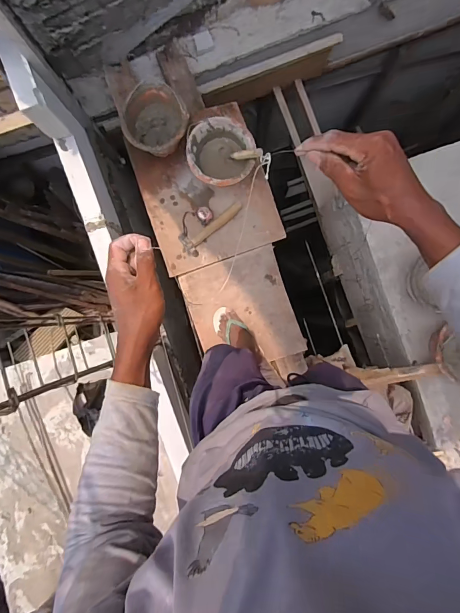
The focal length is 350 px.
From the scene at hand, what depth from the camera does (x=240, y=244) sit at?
144.7 cm

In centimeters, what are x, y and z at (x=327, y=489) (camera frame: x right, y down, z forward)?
(7.5, 14.2, 27.4)

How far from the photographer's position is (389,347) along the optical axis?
5.003ft

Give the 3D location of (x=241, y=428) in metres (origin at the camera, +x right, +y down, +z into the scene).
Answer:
(0.015, 0.168, 0.485)

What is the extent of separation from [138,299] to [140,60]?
5.185 feet

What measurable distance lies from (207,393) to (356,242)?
1.103 metres

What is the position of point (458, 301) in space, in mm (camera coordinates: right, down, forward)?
(245, -5, 378)

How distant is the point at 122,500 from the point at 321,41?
1985 millimetres

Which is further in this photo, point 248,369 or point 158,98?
point 158,98

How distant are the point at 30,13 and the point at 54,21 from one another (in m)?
0.081

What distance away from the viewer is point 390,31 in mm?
1986

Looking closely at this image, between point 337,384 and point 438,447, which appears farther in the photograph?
point 438,447

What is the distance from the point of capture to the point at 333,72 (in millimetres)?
2098

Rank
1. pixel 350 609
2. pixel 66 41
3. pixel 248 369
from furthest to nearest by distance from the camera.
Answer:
pixel 66 41 > pixel 248 369 > pixel 350 609

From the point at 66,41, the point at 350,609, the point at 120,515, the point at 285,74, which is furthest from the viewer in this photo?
the point at 285,74

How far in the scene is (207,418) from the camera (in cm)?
65.2

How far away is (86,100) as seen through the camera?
5.406 ft

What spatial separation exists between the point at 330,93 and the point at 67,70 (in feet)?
5.231

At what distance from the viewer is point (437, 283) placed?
1.294 ft

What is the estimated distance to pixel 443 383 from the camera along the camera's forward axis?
1.375m

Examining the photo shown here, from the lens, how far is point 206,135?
4.480 feet

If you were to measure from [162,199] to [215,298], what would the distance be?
0.474 metres

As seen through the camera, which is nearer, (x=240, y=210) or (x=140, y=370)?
(x=140, y=370)
